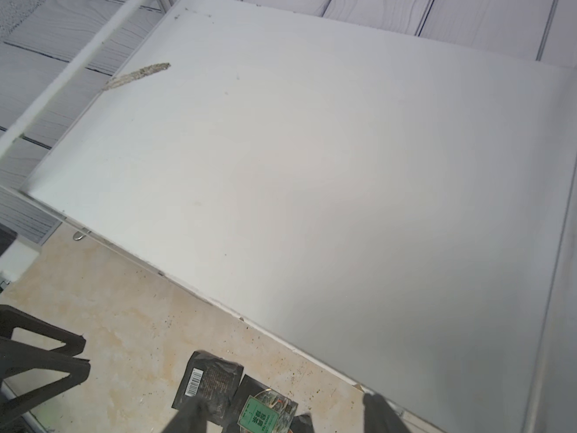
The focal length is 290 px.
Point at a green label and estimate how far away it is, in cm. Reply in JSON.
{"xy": [259, 418], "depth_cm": 41.0}
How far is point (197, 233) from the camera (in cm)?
15.6
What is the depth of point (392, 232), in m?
0.144
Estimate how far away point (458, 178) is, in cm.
14.9
